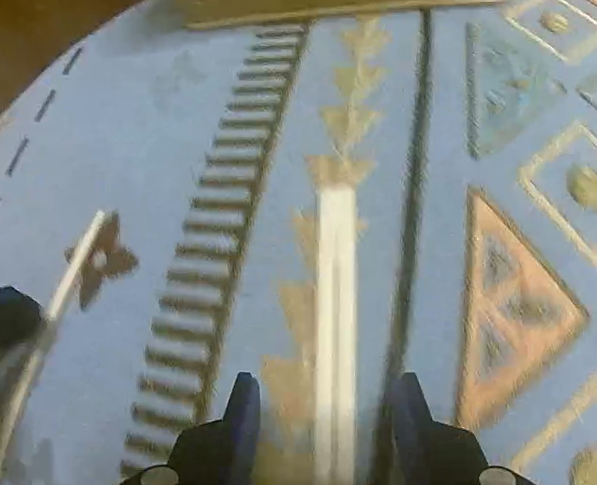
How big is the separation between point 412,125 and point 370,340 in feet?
0.294

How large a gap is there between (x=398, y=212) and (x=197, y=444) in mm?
110

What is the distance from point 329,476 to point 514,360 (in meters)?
0.067

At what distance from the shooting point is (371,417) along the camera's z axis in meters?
0.138

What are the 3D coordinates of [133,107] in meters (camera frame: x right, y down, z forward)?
(-0.089, -0.073, 0.241)

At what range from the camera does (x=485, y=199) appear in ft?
0.531

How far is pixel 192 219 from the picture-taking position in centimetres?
19.2

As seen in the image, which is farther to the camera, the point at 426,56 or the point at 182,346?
the point at 426,56

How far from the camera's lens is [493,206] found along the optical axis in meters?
0.160

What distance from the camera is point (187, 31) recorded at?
0.265 meters

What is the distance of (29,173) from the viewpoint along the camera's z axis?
243 millimetres

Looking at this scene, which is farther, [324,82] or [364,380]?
[324,82]

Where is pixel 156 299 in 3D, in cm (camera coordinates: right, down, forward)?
(-5.5, 2.1, 17.8)

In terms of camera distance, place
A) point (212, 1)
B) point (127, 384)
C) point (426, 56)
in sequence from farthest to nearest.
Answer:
point (212, 1), point (426, 56), point (127, 384)

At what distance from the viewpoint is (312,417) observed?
0.142m

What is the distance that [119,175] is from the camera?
218mm

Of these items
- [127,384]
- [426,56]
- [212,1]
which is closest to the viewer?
[127,384]

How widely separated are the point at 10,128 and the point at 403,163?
26.0 centimetres

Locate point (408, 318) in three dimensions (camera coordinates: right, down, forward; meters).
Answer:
(0.035, 0.024, 0.149)

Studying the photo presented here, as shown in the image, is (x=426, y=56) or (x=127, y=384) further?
(x=426, y=56)

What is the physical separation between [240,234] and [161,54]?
14.6 centimetres

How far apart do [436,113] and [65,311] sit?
176 mm

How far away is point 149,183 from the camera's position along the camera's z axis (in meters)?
0.209
